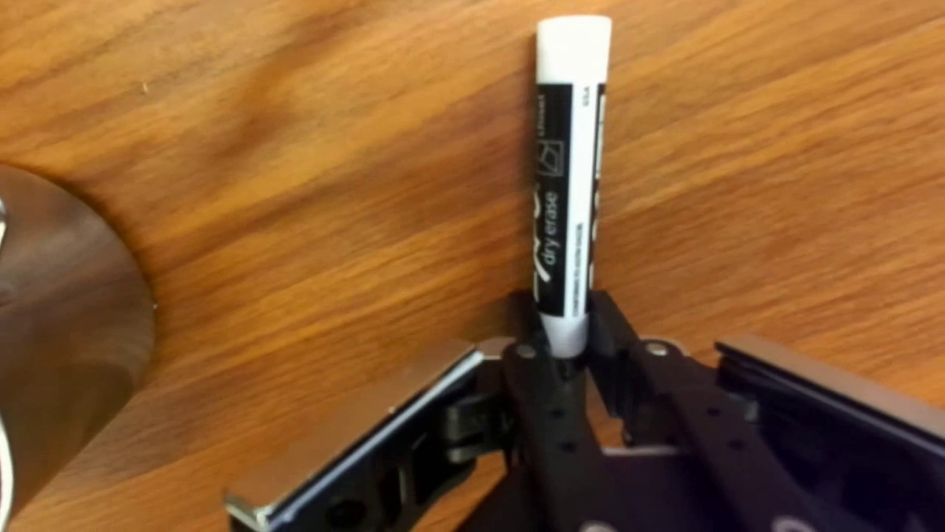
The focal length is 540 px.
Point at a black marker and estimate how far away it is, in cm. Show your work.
Position in the image: (566, 199)
Edge pixels: (534, 186), (598, 187)
Span in the image = sqrt((598 - 534)^2 + (187 - 186)^2) = 64 px
Physical span: about 1.6 cm
Depth = focal length * physical span / span in the image = 540 * 1.6 / 64 = 13.5 cm
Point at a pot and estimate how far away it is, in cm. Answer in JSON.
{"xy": [70, 326], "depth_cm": 12.8}
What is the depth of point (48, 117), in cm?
14.9
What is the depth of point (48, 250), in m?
0.13
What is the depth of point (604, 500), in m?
0.07
